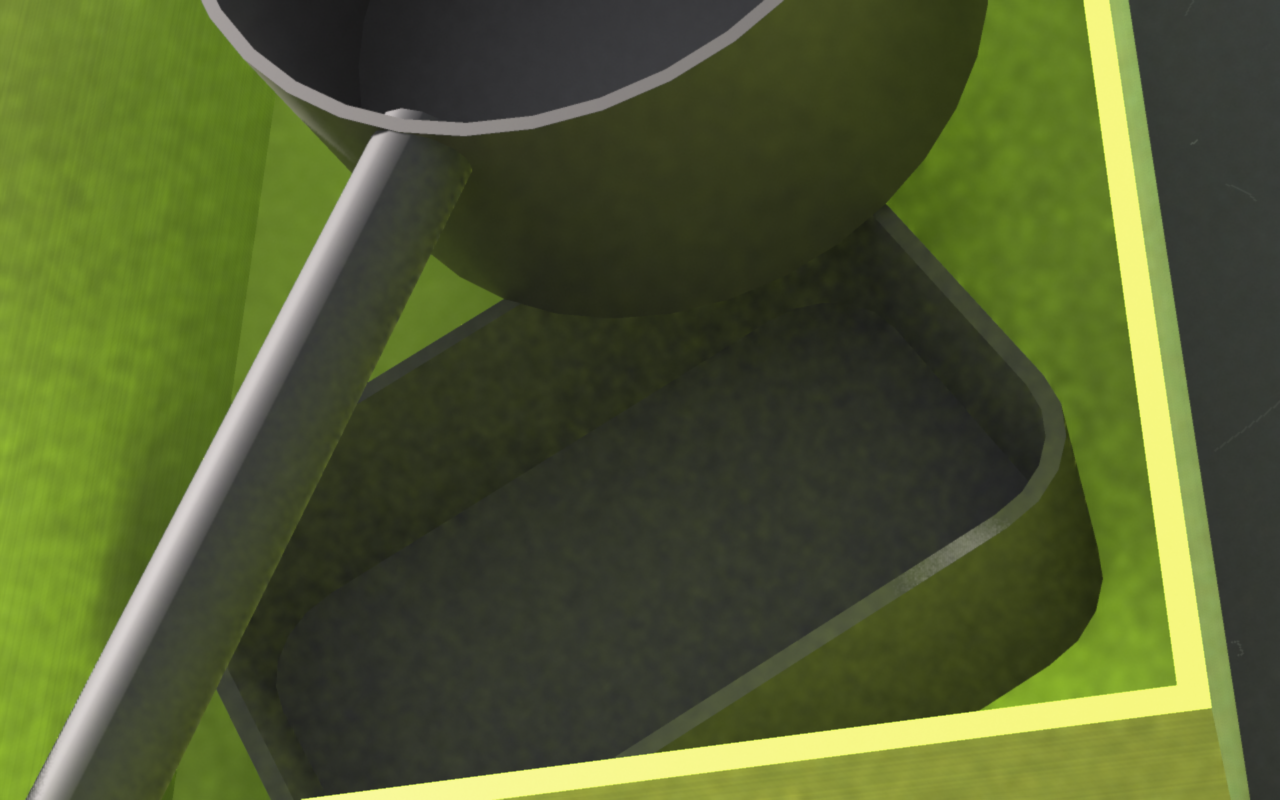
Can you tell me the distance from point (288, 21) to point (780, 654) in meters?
0.199

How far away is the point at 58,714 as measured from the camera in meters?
0.553

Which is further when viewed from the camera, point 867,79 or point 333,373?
point 867,79

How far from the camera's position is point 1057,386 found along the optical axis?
601 millimetres

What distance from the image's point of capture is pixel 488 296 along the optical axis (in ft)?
2.208

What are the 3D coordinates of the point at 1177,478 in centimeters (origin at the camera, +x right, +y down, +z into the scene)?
(8.3, 1.2, 37.6)

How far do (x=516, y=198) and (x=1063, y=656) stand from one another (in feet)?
0.532

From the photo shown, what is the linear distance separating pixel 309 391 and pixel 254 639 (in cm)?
14.6

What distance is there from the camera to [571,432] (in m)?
0.627

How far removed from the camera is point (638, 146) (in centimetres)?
50.4

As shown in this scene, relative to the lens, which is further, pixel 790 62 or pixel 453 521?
pixel 453 521

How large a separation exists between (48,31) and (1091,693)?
0.298m

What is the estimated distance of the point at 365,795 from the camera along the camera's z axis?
1.260ft

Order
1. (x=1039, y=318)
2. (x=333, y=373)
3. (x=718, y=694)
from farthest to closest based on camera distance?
(x=1039, y=318)
(x=718, y=694)
(x=333, y=373)

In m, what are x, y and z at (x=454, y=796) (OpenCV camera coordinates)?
(-0.029, 0.061, 0.379)

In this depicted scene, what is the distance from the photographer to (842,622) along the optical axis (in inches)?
20.05

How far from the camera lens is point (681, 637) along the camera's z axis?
1.918 feet

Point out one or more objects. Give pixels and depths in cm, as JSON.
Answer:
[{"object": "bin", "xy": [672, 535], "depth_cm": 60.3}]
